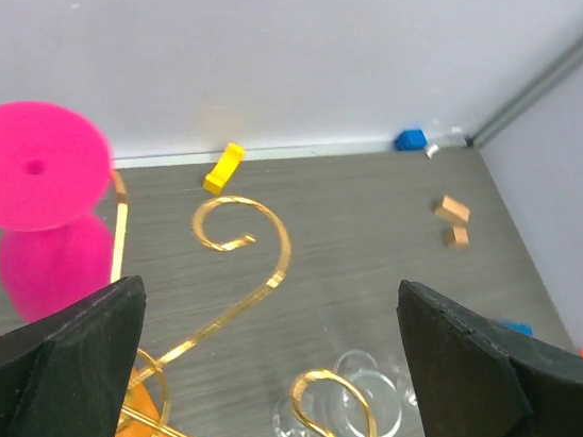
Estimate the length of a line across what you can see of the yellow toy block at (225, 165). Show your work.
True size ≈ 8.1 cm
Opposite edges: (208, 190), (239, 145)
Apparent size = √((239 - 208)² + (190 - 145)²) = 55 px
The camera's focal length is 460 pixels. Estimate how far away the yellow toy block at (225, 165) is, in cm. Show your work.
Distance = focal length × true size / apparent size = 460 × 8.1 / 55 = 67.7 cm
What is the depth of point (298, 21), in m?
0.51
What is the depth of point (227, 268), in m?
0.60
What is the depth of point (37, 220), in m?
0.21
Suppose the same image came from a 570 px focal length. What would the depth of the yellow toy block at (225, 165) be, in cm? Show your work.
Distance = focal length × true size / apparent size = 570 × 8.1 / 55 = 83.9 cm
